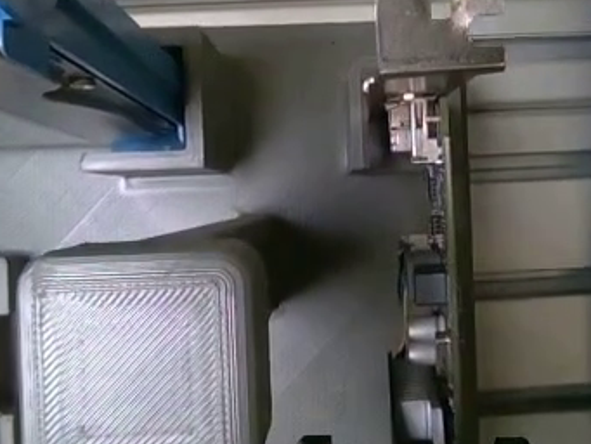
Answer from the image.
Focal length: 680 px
Operator: Which one is more in the foreground, the spot at [2, 148] or the spot at [184, 254]?
Robot: It looks like the spot at [184, 254] is nearer.
Operator: Estimate how far the point seen at [441, 273] lies from the ribbed grey block seen at [146, 358] in the physical scene.
Robot: Approximately 0.082 m.
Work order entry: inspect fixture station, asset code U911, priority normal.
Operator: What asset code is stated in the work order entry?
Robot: The asset code stated in the work order entry is U911.
Operator: Tell me the distance from the camera to the point seen at [441, 273].
Robot: About 0.147 m.
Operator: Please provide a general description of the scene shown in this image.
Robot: The image shows a grey fixture with raised blocks and holders. A blue item rests in a holder at the upper left, and an electronic card stands on edge towards the right. A large grey block with fine diagonal lines on its top occupies the lower left.
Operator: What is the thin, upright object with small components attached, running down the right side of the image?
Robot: A circuit board
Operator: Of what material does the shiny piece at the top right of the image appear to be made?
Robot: Metal
